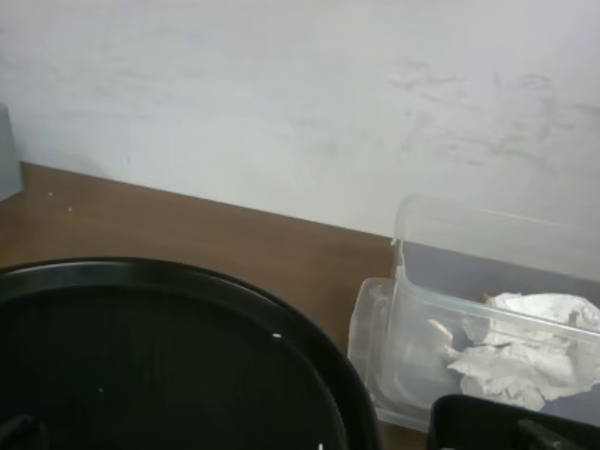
To be in line with the tray seen at (x=70, y=401), the fingertips should slide 13.4cm to the left.
Along the tool axis, the tray seen at (x=70, y=401) sits beyond the tool tip by 17.7cm.
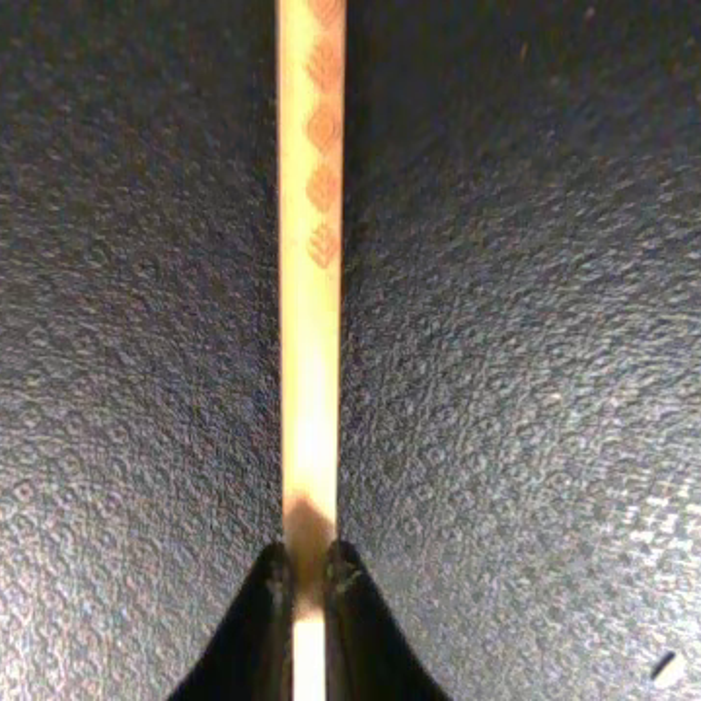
Along the tool axis, the thin wooden chopstick seen at (x=312, y=293) sits beyond the tool tip by 1.1cm.
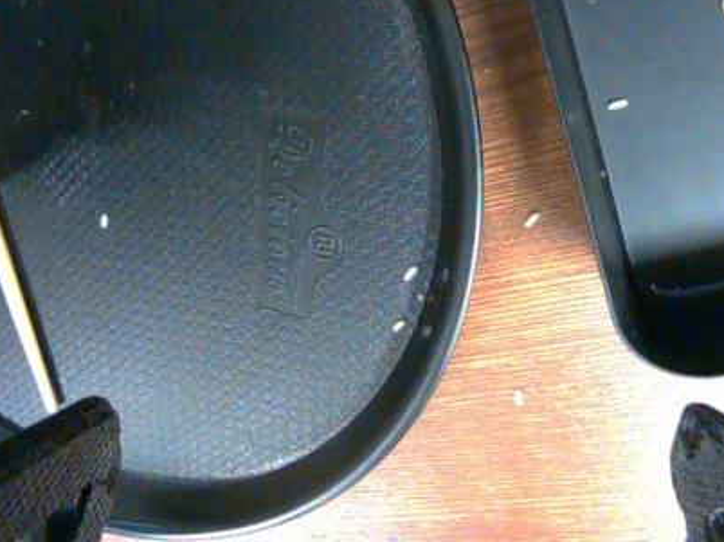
Along the tool axis, the shallow black bin tray seen at (x=669, y=308) sits beyond the tool tip by 9.9cm.
